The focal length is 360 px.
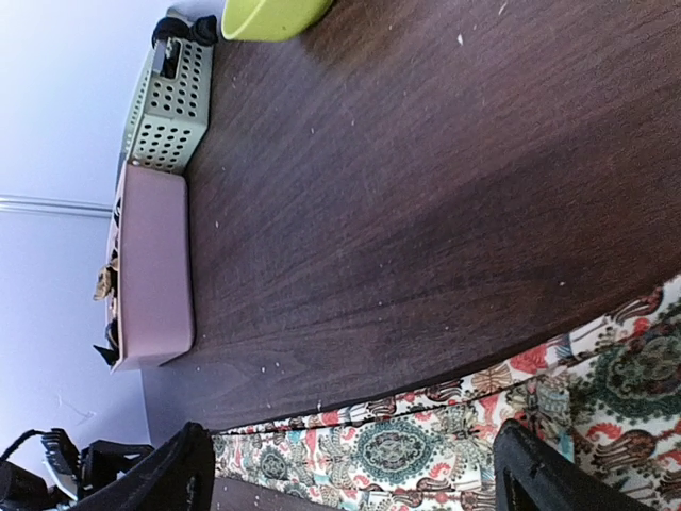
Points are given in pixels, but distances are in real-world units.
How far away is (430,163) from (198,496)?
143 mm

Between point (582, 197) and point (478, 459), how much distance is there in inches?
3.83

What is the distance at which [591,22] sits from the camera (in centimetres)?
8.7

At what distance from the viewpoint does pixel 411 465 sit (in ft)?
0.448

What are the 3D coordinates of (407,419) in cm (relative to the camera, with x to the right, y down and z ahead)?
(2.6, 7.1, 14.1)

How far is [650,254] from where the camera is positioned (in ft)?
0.252

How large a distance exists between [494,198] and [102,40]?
57.3 cm

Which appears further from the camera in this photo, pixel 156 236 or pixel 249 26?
pixel 156 236

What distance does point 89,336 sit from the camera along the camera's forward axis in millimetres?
694

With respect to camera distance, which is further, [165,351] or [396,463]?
[165,351]

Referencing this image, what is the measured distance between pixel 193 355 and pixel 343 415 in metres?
0.262

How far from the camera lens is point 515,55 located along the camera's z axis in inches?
4.37

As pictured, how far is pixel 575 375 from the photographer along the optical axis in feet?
0.299

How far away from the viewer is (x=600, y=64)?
8.6cm

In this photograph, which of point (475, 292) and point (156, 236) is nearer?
point (475, 292)

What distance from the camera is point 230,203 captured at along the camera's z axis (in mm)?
303

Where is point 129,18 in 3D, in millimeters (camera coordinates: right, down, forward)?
(-304, -329, 368)
